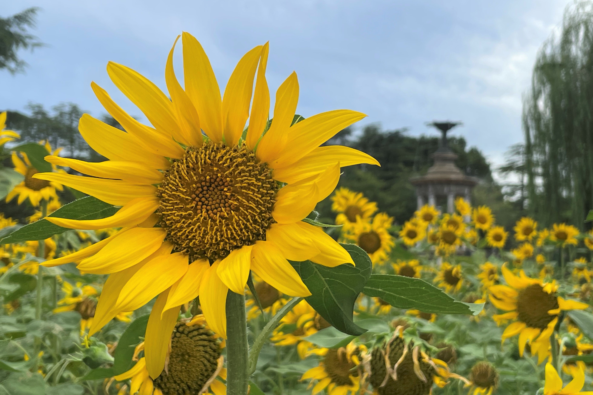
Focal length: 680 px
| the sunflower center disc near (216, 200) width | 8 centimeters |
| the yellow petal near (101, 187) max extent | 8 centimeters |
